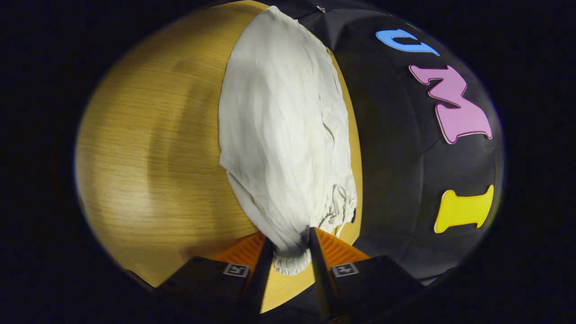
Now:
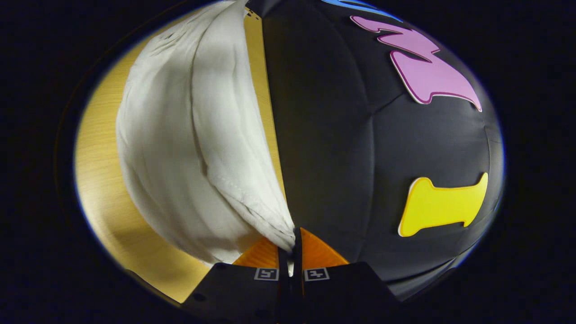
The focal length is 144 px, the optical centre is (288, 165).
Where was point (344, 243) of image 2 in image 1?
[396, 244]
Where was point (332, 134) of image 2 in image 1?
[400, 163]
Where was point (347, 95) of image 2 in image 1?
[409, 138]
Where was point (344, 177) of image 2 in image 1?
[405, 191]
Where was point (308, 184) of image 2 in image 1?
[380, 197]
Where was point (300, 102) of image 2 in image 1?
[381, 139]
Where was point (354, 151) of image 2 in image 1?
[412, 174]
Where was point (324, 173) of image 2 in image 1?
[392, 189]
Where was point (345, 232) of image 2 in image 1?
[399, 234]
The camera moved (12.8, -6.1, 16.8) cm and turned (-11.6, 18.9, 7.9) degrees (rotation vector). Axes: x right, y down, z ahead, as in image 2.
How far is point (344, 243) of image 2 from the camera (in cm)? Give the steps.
In image 1: (396, 244)
Lens distortion: too large to triangulate
Depth by eye ≈ 33.7 cm
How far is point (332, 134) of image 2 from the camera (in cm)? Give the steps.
In image 1: (400, 163)
Lens distortion: too large to triangulate
Depth by eye ≈ 29.7 cm
